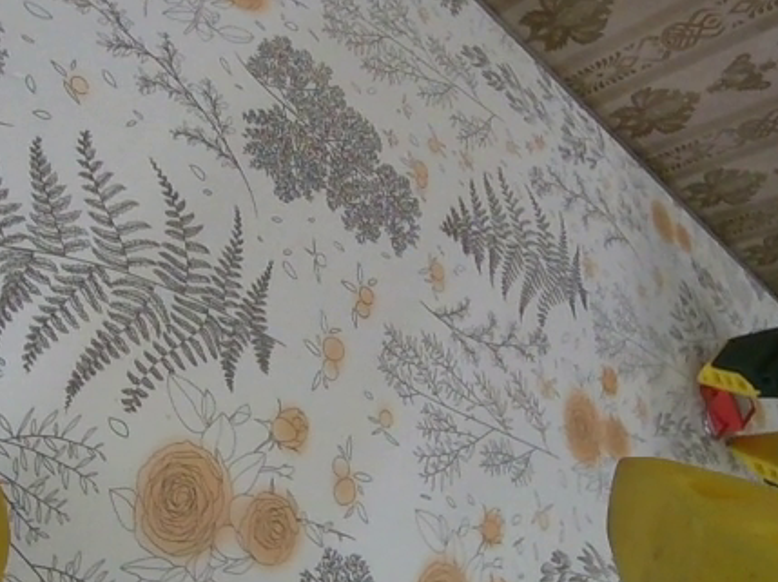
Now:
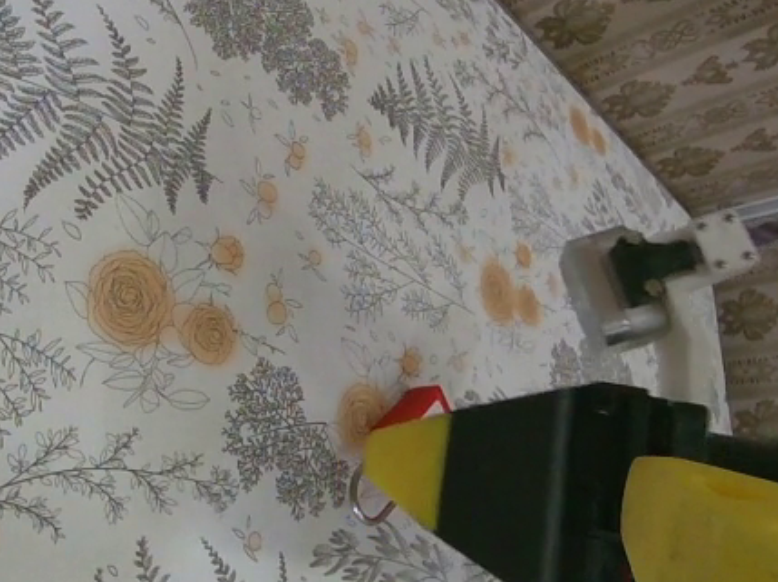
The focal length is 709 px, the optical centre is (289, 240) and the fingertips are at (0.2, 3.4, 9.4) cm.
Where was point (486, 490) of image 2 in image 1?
out of view
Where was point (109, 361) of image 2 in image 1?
[158, 579]
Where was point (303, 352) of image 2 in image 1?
[374, 534]
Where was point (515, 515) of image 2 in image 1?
out of view
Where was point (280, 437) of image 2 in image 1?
out of view
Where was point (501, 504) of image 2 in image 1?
out of view
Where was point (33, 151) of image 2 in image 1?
[77, 339]
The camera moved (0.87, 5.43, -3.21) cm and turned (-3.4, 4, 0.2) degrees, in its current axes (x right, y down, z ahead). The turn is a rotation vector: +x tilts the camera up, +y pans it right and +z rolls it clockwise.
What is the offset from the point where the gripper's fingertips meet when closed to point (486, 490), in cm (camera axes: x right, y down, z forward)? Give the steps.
In image 1: out of view, so can't triangulate
Depth by eye ≈ 20.2 cm
Right of the camera = (x - centre x) * depth / focal length = (486 - 289) * 20.2 / 709 = 5.6 cm
Down from the camera = (y - centre y) * depth / focal length = (490 - 240) * 20.2 / 709 = 7.1 cm
Offset = (right, down, depth) - fingertips = (5.6, 7.1, 20.2) - (0.2, 3.4, 9.4) = (5.4, 3.7, 10.8) cm
Would the fingertips close on that exact spot? no
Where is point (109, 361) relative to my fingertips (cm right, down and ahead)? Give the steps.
In image 1: (158, 579)
Lens distortion: small
Corrected for the turn = (158, 579) rotated by (3.4, -4, -0.2) degrees = (111, 534)
Parallax in y = 534 - 361 = 173 px
Pixels from centre = 534 - 240 = 294 px
Depth = (focal length * move down - pixels from centre * move ahead) / parallax = (709 * 5.43 - 294 * (-3.21)) / 173 = (3849.87 - (-943.74)) / 173 = 4793.61 / 173 = 27.7 cm
Right of the camera = (x - centre x) * depth / focal length = (109 - 289) * 27.7 / 709 = -7.0 cm
Down from the camera = (y - centre y) * depth / focal length = (361 - 240) * 27.7 / 709 = 4.7 cm
Offset = (right, down, depth) - fingertips = (-7.0, 4.7, 27.7) - (0.2, 3.4, 9.4) = (-7.2, 1.3, 18.3) cm
Would the fingertips close on that exact spot? no
